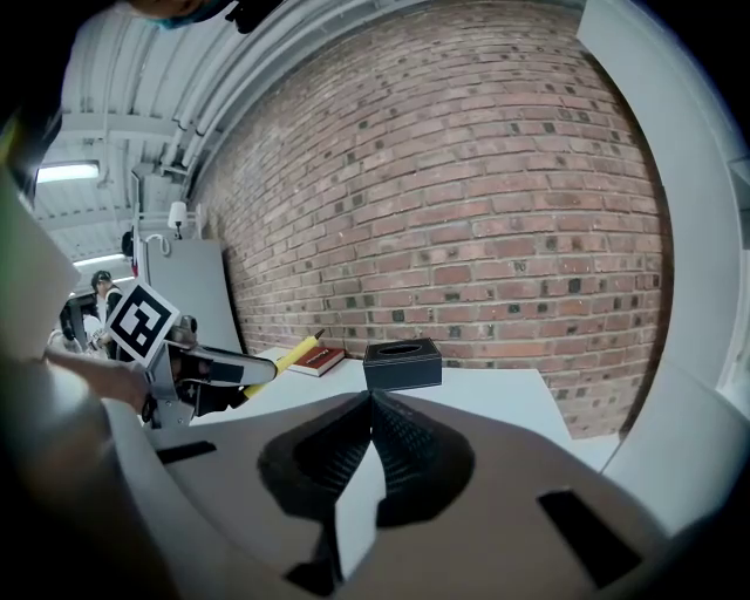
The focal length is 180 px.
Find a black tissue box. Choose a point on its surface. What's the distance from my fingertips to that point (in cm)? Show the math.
Where the fingertips would meet: pixel (364, 384), depth ≈ 10.7 cm
Black tissue box: pixel (403, 363), depth ≈ 42.2 cm
Forward = object depth − fingertip depth = 42.2 − 10.7 = 31.5 cm
Right of the fingertips ≈ 7.7 cm
Down from the fingertips ≈ 10.2 cm
Distance = √(forward² + right² + down²) = √(31.5² + 7.7² + 10.2²) = 34.0 cm
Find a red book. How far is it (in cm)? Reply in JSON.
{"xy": [315, 361], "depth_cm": 61.2}
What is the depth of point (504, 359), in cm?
44.4
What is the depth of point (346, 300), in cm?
64.7
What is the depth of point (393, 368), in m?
0.43
